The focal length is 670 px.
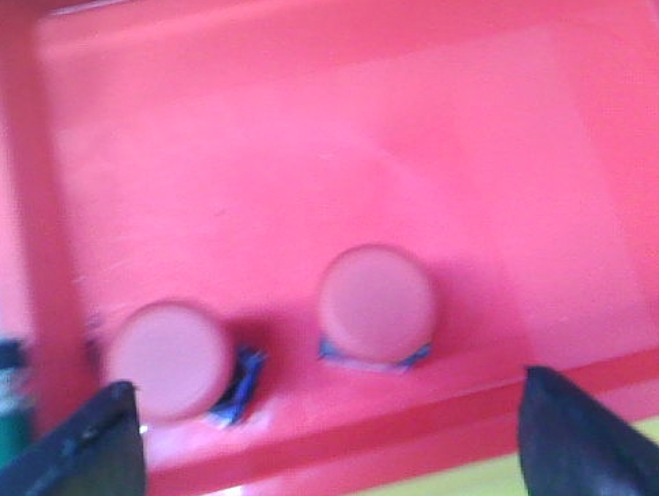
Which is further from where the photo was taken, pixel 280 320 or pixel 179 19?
pixel 179 19

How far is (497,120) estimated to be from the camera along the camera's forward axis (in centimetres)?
30.9

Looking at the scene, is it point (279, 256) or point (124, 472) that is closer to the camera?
point (124, 472)

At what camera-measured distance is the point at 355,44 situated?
317 millimetres

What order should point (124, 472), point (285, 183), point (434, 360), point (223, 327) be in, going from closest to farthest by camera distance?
point (124, 472)
point (223, 327)
point (434, 360)
point (285, 183)

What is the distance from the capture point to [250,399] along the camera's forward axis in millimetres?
270

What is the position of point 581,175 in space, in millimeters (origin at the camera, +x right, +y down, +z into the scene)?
(113, -32, 303)

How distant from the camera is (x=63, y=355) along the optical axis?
26.4 cm

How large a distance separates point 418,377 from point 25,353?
149 mm

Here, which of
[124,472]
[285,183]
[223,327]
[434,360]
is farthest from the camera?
[285,183]

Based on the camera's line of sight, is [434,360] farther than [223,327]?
Yes

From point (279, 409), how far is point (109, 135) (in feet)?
0.471

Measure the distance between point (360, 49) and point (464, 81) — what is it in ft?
0.166

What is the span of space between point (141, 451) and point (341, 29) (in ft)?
0.820

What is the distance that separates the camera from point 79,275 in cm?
28.7

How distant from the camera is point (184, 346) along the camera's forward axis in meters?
0.204

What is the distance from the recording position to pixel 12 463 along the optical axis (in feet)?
0.283

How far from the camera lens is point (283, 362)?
0.279m

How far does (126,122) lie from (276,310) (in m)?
0.111

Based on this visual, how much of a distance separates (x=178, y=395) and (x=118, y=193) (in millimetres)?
128

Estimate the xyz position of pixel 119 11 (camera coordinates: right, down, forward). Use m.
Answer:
(-0.099, -0.111, 0.316)

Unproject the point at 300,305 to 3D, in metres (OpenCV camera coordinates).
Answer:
(-0.012, 0.024, 0.286)

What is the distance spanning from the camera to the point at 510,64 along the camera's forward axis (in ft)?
1.035
